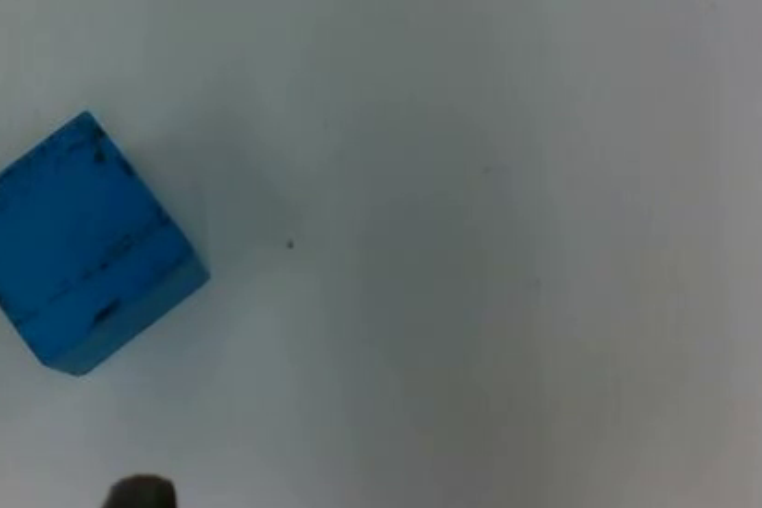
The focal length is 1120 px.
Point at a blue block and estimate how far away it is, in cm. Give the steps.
Position in the image: (69, 239)
Edges: (12, 165), (137, 332)
Size in pixels = sqrt((137 - 12)^2 + (332 - 165)^2) = 209 px
Physical size: about 5.9 cm
Distance = focal length * physical size / size in pixels = 1120 * 5.9 / 209 = 31.6 cm
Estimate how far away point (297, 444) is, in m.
0.324
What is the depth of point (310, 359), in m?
0.329
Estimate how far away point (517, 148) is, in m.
0.337
